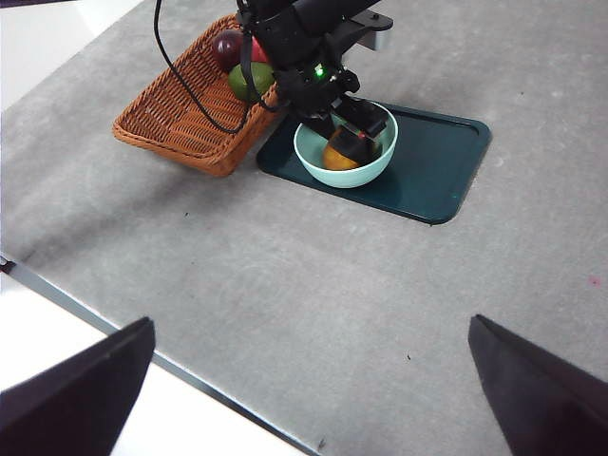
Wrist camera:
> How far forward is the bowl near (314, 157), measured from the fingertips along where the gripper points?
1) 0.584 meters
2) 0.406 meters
2)
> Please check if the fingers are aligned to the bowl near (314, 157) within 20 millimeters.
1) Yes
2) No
2)
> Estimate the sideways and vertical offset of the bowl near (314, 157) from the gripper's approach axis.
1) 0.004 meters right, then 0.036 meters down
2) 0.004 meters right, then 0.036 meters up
1)
